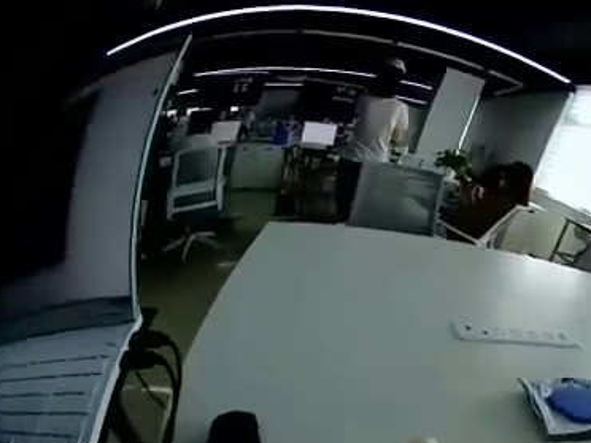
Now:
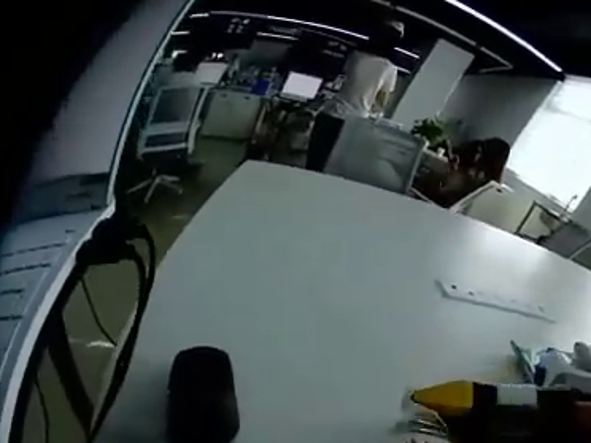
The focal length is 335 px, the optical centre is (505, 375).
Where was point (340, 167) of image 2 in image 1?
[365, 211]
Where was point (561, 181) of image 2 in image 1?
[590, 194]
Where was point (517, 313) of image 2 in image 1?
[533, 345]
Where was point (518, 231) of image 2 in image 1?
[555, 249]
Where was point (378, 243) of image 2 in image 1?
[395, 293]
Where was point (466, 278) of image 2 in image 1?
[481, 317]
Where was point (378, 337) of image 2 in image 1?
[389, 388]
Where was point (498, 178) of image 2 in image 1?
[524, 201]
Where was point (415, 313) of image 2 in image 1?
[426, 360]
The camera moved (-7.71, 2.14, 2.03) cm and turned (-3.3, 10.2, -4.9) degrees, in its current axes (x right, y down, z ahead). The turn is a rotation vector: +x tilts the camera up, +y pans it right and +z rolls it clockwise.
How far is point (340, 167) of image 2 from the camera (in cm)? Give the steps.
Match in image 1: (365, 211)
Lens distortion: too large to triangulate
Depth by eye ≈ 119.1 cm
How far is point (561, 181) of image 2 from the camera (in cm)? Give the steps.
Match in image 1: (590, 194)
Lens distortion: too large to triangulate
Depth by eye ≈ 335.1 cm
